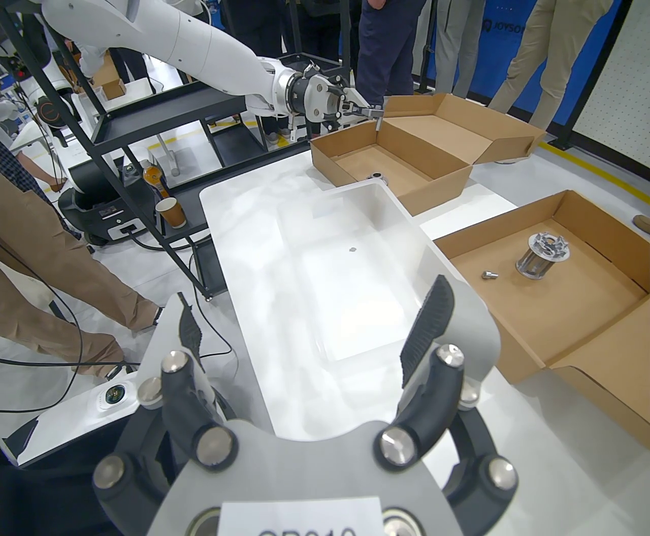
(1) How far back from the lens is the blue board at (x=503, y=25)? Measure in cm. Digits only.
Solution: 149.9
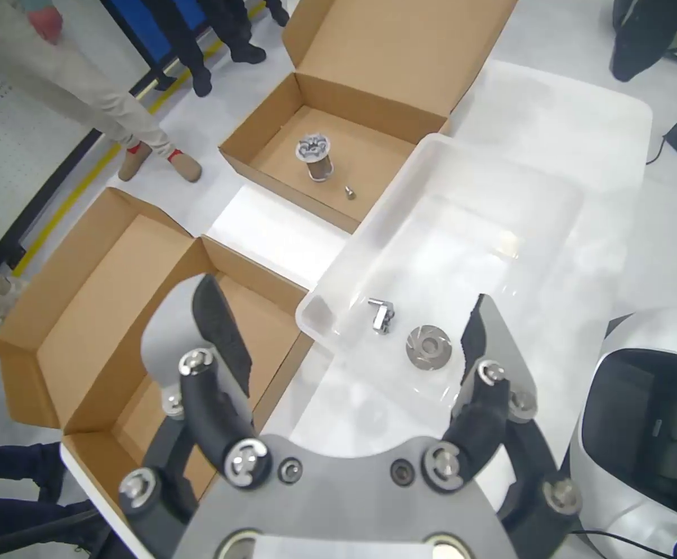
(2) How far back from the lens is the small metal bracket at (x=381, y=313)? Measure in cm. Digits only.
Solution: 34.3
